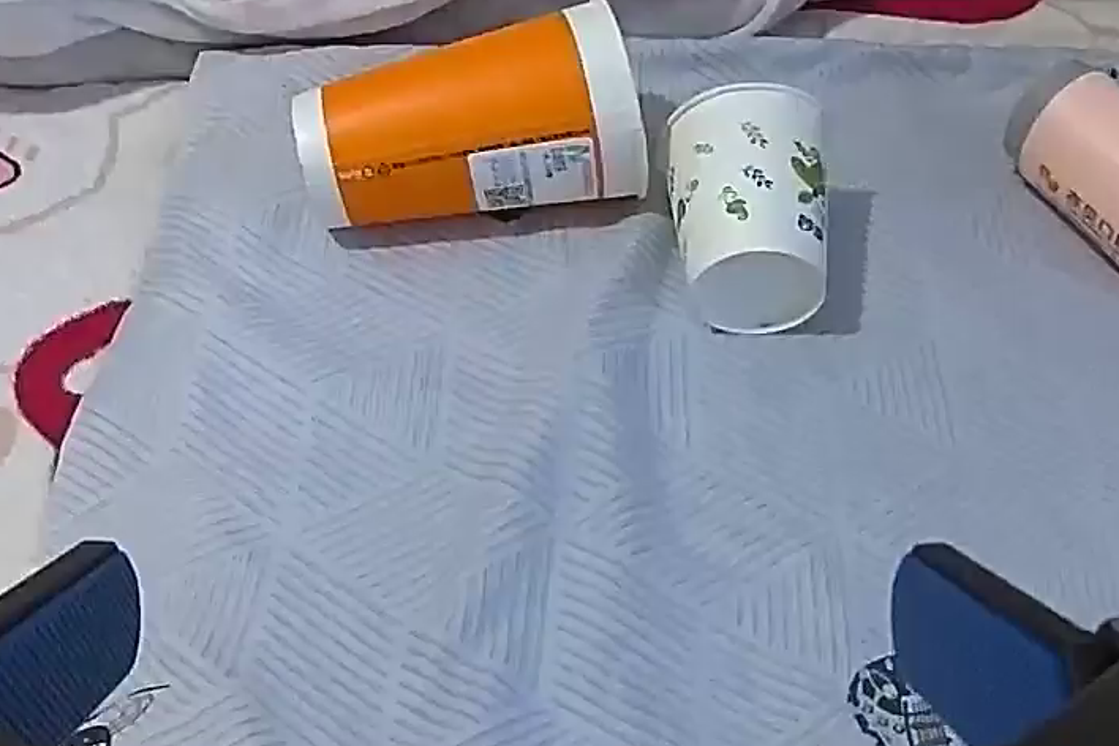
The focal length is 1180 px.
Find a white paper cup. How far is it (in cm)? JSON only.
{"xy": [746, 190], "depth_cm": 42.3}
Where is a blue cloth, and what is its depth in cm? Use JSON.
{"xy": [509, 569], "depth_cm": 37.5}
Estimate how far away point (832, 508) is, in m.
0.390
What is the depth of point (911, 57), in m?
0.553
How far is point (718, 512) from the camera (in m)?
0.389
